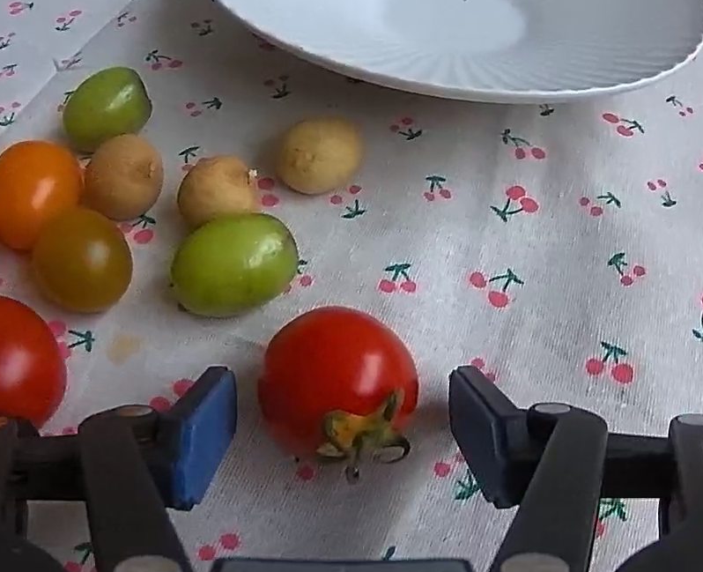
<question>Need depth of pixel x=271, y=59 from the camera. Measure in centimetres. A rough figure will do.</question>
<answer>Approximately 26 cm.</answer>
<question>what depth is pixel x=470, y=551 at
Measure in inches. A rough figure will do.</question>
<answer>Approximately 6 in.</answer>
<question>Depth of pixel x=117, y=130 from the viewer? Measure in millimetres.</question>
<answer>Approximately 215 mm.</answer>
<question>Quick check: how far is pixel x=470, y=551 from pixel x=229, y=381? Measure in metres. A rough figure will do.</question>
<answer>Approximately 0.07 m.</answer>
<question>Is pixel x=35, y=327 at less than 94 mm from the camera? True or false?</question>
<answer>False.</answer>
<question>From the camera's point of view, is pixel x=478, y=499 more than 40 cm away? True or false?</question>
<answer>False.</answer>
